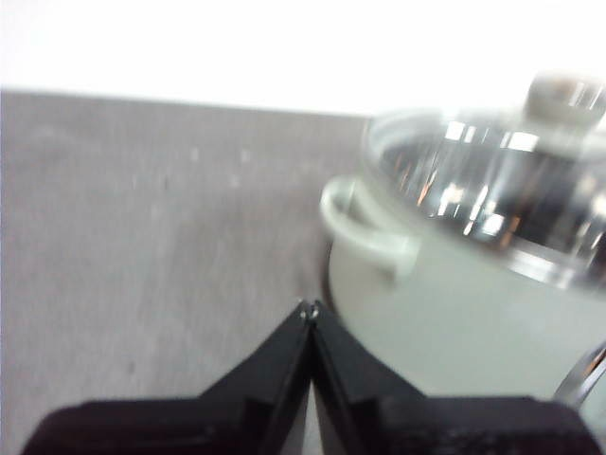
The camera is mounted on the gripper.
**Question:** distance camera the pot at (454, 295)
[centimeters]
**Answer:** 22.3 centimeters.

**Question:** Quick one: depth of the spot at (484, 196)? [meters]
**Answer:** 0.382 meters.

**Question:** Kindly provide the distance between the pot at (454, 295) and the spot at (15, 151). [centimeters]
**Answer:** 50.1 centimeters.

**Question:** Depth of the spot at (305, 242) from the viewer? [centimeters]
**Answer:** 42.2 centimeters.

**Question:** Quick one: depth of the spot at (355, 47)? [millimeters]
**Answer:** 705 millimeters.

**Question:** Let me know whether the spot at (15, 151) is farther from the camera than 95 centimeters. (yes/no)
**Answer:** No.

